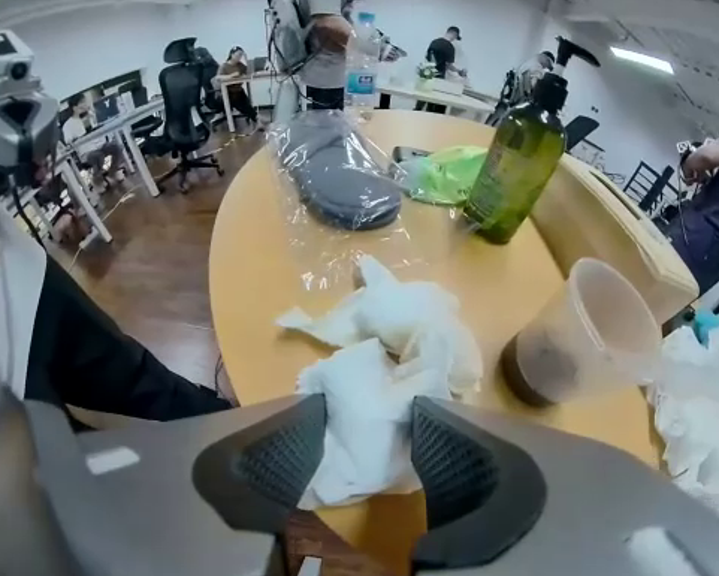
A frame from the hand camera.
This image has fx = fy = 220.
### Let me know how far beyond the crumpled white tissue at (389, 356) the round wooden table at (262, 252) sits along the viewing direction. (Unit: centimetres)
5.0

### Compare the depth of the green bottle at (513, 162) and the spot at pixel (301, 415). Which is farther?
green bottle at (513, 162)

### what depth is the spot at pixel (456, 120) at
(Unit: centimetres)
52.5

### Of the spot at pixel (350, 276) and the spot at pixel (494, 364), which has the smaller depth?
spot at pixel (494, 364)

